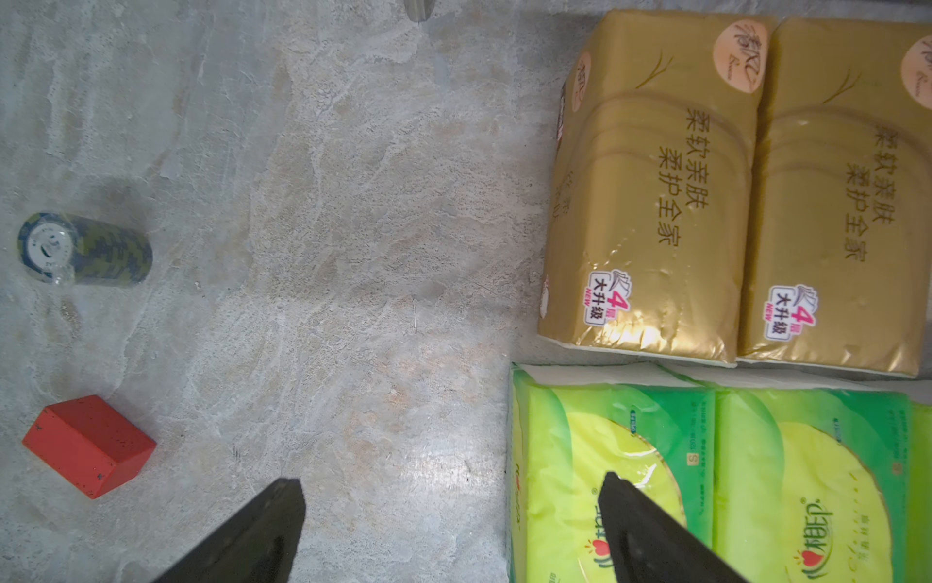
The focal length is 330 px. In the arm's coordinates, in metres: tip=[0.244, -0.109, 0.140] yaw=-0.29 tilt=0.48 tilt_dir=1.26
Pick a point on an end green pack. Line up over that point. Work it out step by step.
End green pack: pixel (564, 454)
Where the gripper would land: (453, 381)
Offset right in the picture ~ 0.054 m
Offset up in the picture ~ -0.019 m
Picture right, in the arm's axes = (cos(yaw), sin(yaw)) = (cos(-0.29), sin(-0.29)) = (0.958, -0.286)
Picture up, in the arm's axes = (-sin(yaw), cos(yaw)) = (0.286, 0.958)
Move = offset right * picture right + offset up * picture up = 0.054 * (0.958, -0.286) + (-0.019) * (0.286, 0.958) = (0.046, -0.034) m
Goal = tip + move = (0.244, -0.109) + (0.046, -0.034) = (0.290, -0.143) m
Length of the move = sqrt(0.046**2 + (-0.034)**2) = 0.057 m
Already lined up (within 0.02 m)? 0.057 >= 0.02, so no
